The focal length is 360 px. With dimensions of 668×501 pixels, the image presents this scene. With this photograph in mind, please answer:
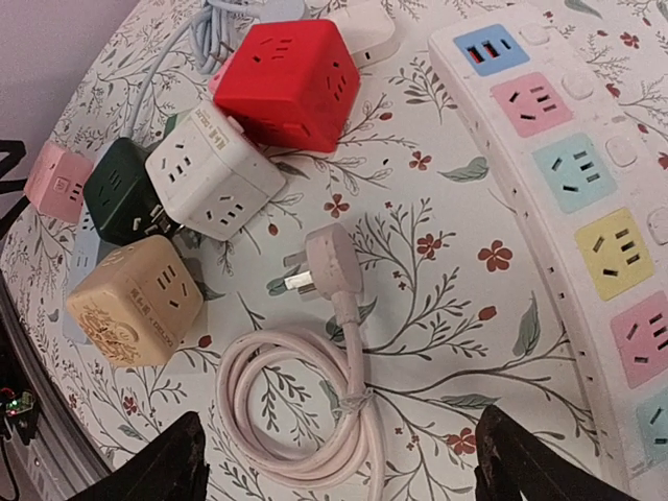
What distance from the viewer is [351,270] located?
17.4 cm

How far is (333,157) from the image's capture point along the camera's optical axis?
0.700 ft

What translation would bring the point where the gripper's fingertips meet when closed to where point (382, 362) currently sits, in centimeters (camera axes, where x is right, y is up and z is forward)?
(2.3, -0.6, 8.3)

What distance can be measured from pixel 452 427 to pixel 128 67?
18.53 inches

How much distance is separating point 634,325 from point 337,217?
164mm

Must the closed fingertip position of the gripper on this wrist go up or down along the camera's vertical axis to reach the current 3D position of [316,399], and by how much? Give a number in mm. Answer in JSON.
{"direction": "down", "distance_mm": 29}

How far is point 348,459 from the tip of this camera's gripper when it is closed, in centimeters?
9.5

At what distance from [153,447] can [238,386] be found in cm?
12.7

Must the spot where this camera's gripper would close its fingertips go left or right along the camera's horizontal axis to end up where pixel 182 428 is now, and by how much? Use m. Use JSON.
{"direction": "left", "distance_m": 0.042}

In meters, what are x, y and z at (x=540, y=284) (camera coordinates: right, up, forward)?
(0.103, -0.018, 0.159)

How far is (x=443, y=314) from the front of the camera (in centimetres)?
17.2

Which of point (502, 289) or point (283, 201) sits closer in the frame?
point (502, 289)

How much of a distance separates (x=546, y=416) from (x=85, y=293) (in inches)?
9.64

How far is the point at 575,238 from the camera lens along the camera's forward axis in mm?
131

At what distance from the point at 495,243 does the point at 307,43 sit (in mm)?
145

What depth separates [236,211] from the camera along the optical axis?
201 millimetres

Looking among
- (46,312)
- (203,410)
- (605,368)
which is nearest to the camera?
(605,368)

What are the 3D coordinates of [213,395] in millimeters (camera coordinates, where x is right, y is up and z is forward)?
(-77, -92, 203)

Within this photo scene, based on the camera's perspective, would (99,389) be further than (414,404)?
Yes

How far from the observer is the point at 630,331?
11.3 cm

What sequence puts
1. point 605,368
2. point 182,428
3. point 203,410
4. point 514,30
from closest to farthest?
point 182,428, point 605,368, point 514,30, point 203,410

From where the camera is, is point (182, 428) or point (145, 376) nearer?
point (182, 428)

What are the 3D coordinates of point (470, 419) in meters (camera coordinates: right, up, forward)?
(0.067, -0.085, 0.155)

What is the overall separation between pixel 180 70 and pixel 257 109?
186mm

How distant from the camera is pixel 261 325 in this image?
0.20 metres

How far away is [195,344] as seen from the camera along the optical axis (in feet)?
0.71

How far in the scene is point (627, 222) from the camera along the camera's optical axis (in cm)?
12.3
